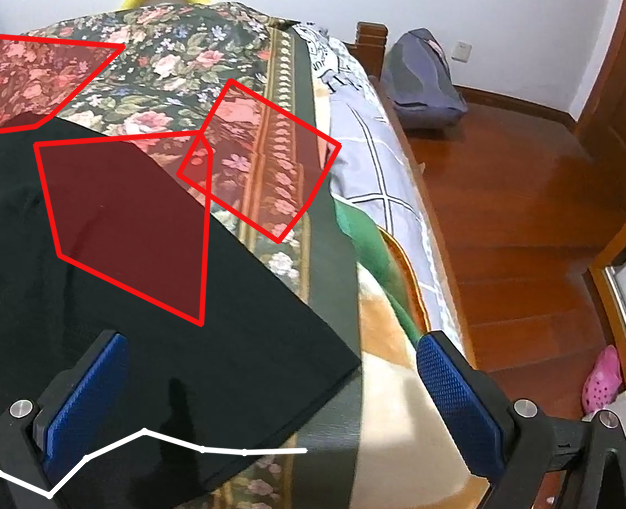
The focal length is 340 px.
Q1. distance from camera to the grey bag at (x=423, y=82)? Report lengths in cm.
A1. 107.5 centimeters from the camera.

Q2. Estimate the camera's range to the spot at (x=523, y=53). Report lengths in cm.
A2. Approximately 124.0 centimeters.

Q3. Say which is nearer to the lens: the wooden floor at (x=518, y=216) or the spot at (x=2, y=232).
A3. The nearer one is the spot at (x=2, y=232).

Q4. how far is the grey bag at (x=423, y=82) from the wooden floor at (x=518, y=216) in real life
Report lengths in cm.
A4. Best guess: 57.3 centimeters.

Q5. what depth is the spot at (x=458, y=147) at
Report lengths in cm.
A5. Somewhere near 121.2 centimeters.

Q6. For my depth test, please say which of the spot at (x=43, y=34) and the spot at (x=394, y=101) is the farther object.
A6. Probably the spot at (x=394, y=101).

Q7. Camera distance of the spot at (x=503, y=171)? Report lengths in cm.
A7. 117.7 centimeters or so.

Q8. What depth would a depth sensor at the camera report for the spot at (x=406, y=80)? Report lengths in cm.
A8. Looks like 109.3 centimeters.

